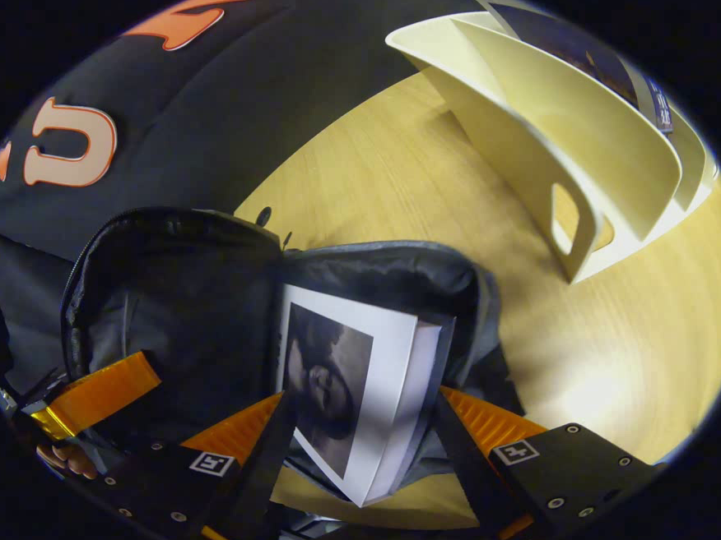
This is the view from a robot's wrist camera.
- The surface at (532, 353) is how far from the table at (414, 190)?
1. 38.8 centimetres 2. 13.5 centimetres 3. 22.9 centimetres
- 3
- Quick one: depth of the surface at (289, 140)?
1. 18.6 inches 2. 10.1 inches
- 1
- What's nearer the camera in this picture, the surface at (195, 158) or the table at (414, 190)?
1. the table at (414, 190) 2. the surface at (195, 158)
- 1
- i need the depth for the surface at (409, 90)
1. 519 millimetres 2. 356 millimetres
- 2
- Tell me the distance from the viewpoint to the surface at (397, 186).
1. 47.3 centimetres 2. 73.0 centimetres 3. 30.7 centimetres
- 3
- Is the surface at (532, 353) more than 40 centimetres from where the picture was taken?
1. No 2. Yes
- 1
